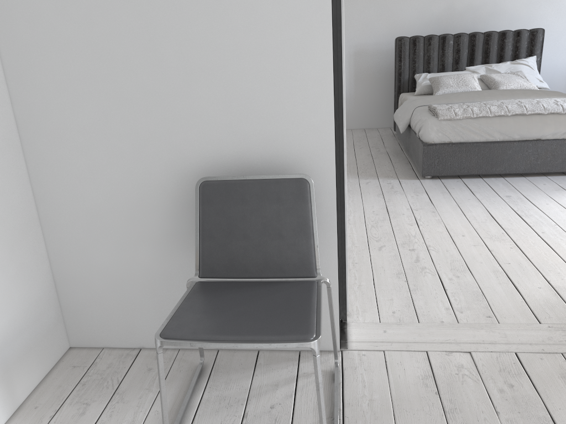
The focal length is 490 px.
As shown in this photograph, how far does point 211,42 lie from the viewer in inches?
66.1

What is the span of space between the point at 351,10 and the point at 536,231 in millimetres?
4156

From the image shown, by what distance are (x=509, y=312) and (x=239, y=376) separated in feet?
4.13

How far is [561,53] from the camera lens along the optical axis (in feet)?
20.0

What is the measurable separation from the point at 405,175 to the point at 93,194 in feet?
10.3

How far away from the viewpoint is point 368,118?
662 cm

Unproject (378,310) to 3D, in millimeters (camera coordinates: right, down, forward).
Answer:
(453, 474, 2317)

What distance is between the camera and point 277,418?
5.58ft

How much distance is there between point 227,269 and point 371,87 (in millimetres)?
5254

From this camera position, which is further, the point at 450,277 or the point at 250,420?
the point at 450,277

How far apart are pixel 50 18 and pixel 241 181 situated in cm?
88

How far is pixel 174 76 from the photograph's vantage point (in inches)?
68.1

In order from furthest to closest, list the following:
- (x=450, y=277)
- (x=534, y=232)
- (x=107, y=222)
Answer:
(x=534, y=232), (x=450, y=277), (x=107, y=222)

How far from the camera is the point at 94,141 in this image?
72.6 inches

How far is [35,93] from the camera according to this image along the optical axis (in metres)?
1.80

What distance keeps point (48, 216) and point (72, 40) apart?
70cm

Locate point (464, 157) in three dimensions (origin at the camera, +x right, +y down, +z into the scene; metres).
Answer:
(1.53, -0.45, 4.15)

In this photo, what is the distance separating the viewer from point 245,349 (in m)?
2.09

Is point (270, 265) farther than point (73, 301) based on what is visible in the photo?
No

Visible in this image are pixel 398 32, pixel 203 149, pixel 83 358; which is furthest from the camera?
pixel 398 32

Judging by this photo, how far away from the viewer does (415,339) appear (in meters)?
2.08

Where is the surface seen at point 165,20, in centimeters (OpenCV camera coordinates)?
(-40, -65, 167)

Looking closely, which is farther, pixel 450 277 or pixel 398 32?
pixel 398 32
